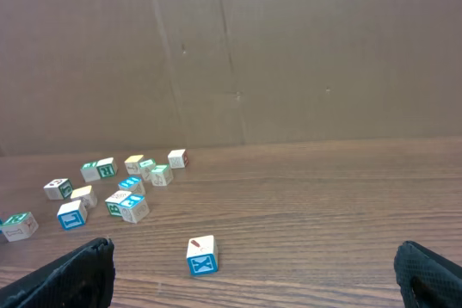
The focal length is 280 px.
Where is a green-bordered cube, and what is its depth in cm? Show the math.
Position in the image: (59, 188)
Edge pixels: (54, 180), (63, 198)
Span in the image = √((63 − 54)² + (198 − 180)²) = 20 px
Real span ≈ 3.9 cm
Distance from the camera = focal length × real span / span in the image = 280 × 3.9 / 20 = 54.6 cm
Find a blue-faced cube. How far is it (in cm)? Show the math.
Position in the image: (72, 212)
Edge pixels: (68, 203), (76, 227)
Span in the image = √((76 − 68)² + (227 − 203)²) = 25 px
Real span ≈ 4.0 cm
Distance from the camera = focal length × real span / span in the image = 280 × 4.0 / 25 = 44.8 cm
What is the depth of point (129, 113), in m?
0.68
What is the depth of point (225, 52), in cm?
57.2
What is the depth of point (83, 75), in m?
0.66
